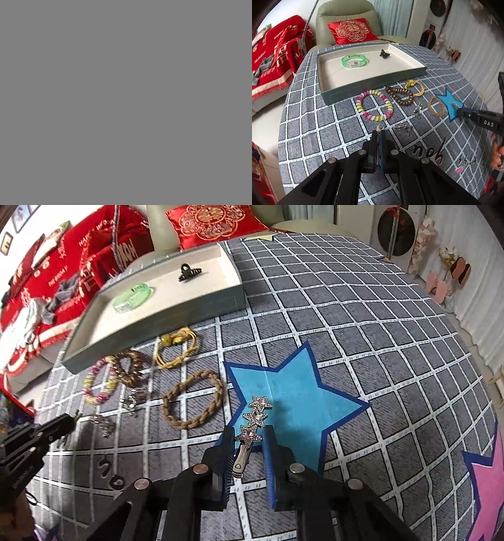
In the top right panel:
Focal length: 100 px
closer to camera (the grey jewelry tray at (374, 82) vs the checked grey cloth at (330, 126)): The checked grey cloth
depth of the red cushion at (353, 31): 64.8 cm
direct distance the checked grey cloth at (330, 126)–the red cushion at (353, 31): 89.0 cm
farther from lens, pixel (423, 86) or pixel (424, 31): Pixel (424, 31)
